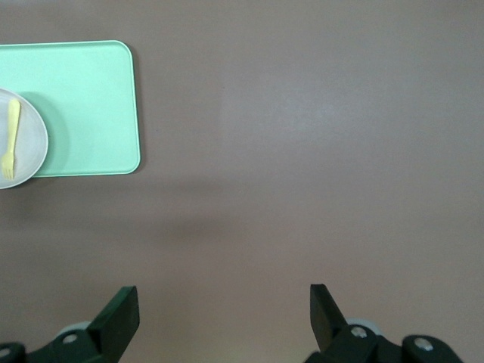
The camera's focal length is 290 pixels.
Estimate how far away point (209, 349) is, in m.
0.673
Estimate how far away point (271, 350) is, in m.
0.671
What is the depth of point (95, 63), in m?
0.584
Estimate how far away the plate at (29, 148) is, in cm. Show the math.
Actual size ≈ 16.9 cm
Edges: (24, 98), (24, 181)
Size in pixels = 181 - 98 = 83 px
Distance from the camera = focal length · actual size / size in pixels = 290 · 16.9 / 83 = 59.0 cm
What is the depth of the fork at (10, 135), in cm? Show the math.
Actual size ≈ 16.3 cm
Edges: (6, 177), (14, 98)
Size in pixels = √((14 - 6)² + (177 - 98)²) = 79 px
Distance from the camera = focal length · actual size / size in pixels = 290 · 16.3 / 79 = 59.8 cm
